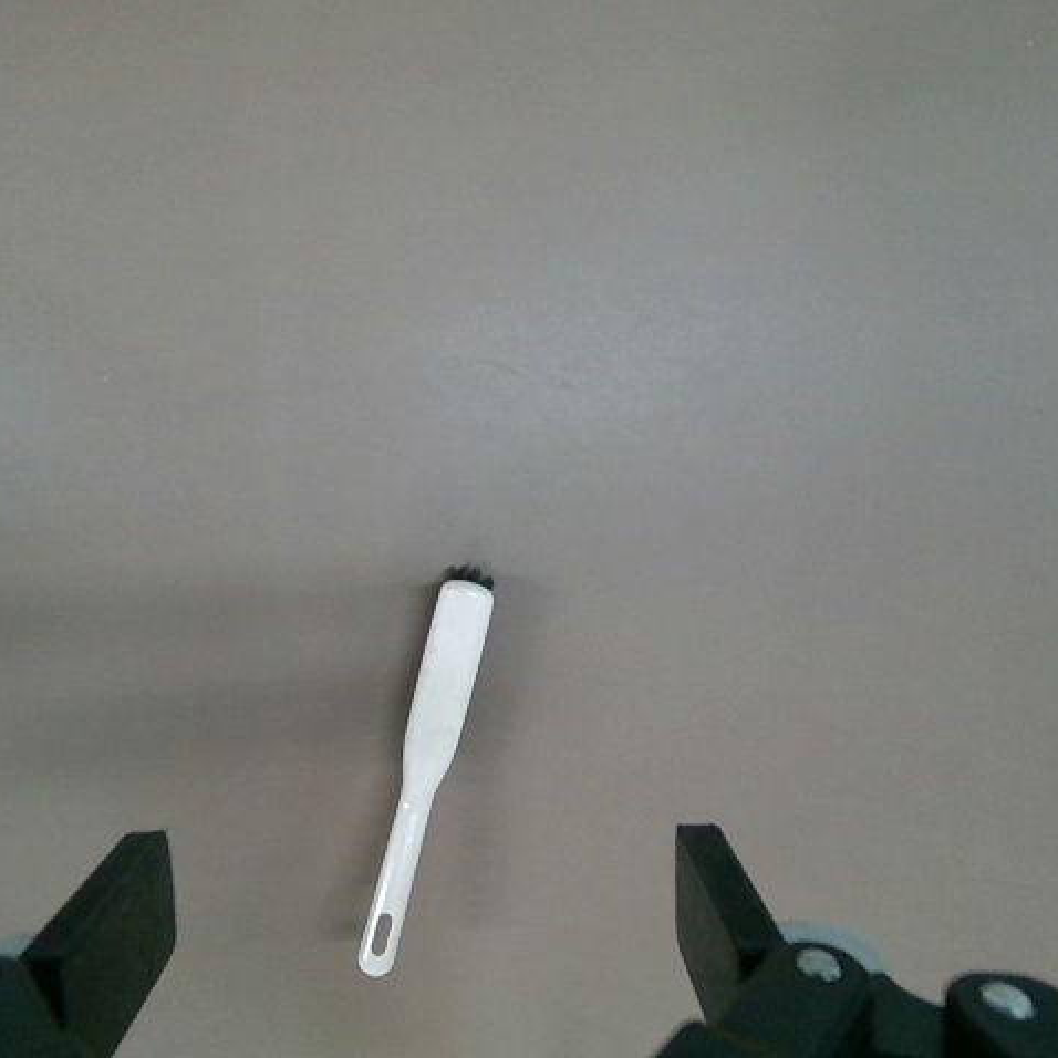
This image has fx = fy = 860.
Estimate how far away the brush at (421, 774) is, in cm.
58.8
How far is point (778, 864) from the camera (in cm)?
66.8
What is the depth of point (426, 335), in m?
0.62
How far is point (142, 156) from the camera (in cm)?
60.7
